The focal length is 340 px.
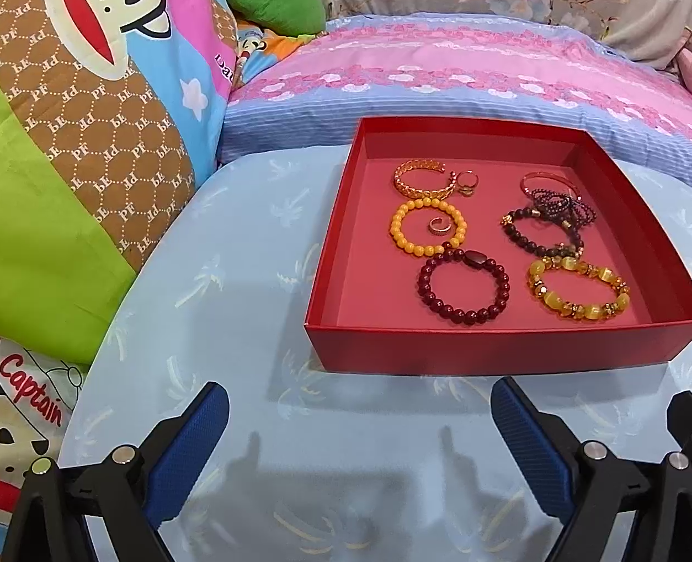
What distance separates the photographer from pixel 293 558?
0.125 meters

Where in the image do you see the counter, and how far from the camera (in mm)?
(257, 268), 258 mm

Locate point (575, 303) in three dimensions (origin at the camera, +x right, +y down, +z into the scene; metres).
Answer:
(0.156, 0.015, 0.193)

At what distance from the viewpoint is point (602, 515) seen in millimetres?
40

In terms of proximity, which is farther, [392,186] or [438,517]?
[392,186]

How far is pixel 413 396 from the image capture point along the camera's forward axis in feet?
0.579

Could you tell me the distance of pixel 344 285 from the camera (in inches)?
9.15

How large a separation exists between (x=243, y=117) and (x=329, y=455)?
428 mm

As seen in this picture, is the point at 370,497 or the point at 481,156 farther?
the point at 481,156

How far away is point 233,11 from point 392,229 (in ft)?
2.550

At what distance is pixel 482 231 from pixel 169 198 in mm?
307

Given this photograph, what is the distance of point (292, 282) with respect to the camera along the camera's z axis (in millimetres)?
244

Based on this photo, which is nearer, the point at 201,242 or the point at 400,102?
the point at 201,242

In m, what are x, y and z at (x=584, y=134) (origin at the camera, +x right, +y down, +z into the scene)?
(0.244, -0.152, 0.261)

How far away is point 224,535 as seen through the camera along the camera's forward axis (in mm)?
134

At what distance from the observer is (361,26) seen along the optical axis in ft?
2.544

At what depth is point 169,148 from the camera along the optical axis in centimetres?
30.8

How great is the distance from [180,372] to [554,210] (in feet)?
1.024
